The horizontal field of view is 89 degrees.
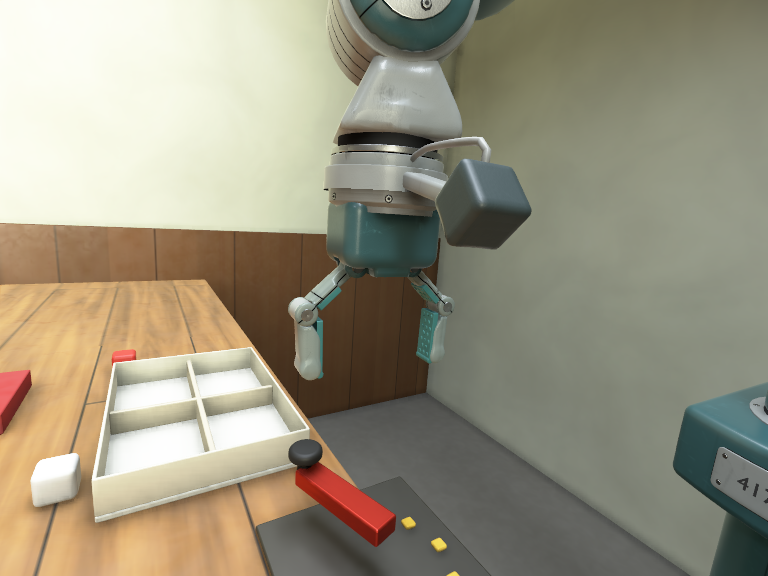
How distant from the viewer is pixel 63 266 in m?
1.31

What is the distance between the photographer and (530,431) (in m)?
1.66

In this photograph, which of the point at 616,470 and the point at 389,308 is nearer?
the point at 616,470

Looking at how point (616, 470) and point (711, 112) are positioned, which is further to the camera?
point (616, 470)

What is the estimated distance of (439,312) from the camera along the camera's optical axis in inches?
9.79

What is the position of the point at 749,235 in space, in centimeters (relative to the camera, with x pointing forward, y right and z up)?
(103.3, 96.7, 13.9)

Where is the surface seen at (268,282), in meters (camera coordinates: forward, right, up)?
(1.679, -0.497, 0.024)

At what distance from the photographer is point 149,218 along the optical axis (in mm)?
1420

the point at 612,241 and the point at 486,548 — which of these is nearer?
the point at 486,548

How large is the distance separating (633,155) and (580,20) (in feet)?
1.83

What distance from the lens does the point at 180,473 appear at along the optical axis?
0.34 metres

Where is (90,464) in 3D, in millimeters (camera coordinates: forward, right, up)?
(382, -287, -173)

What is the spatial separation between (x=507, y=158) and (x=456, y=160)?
33.7cm

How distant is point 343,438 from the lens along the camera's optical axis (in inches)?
69.57

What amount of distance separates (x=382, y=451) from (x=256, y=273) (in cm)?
93.5

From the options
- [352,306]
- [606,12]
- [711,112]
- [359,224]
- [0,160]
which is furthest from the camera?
[352,306]

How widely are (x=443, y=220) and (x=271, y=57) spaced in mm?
1694

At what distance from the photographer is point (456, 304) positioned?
2.03 m

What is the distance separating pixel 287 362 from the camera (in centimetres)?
179.7

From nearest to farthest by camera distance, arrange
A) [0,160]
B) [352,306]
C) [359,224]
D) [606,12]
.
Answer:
[359,224], [0,160], [606,12], [352,306]

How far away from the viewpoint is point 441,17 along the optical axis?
17.8cm

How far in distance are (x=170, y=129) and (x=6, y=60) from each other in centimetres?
44.2

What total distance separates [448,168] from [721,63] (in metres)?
1.14
